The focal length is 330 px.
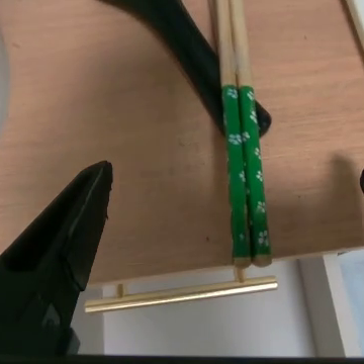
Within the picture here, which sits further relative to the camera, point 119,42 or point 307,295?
point 307,295

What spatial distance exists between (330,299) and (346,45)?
0.323 meters

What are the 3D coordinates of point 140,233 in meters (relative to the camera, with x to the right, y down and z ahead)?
(-0.019, 0.024, 0.158)

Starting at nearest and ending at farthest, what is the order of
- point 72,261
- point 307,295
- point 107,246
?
point 72,261, point 107,246, point 307,295

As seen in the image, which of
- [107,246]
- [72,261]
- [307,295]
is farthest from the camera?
[307,295]

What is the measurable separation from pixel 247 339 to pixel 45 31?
0.480 metres

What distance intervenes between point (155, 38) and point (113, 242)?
4.36 inches

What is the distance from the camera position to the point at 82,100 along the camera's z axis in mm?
182

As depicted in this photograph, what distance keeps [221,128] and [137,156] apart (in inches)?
1.76

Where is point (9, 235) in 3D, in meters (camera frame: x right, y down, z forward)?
(-0.081, 0.025, 0.165)

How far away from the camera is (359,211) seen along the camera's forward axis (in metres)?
0.143

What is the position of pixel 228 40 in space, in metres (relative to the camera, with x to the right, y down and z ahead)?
(0.023, -0.072, 0.165)

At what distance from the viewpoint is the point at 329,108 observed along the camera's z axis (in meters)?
0.160

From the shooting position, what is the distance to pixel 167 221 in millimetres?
159

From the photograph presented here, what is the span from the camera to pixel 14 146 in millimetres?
181

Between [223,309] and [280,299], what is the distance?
0.296ft

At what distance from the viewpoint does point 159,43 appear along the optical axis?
0.181 metres

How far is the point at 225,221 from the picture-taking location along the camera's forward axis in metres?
0.155

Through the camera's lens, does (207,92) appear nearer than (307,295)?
Yes

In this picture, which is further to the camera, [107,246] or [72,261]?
[107,246]

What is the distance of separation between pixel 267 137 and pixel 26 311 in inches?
4.98

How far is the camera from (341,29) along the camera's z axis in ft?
0.554

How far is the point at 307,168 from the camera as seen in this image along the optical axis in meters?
0.154
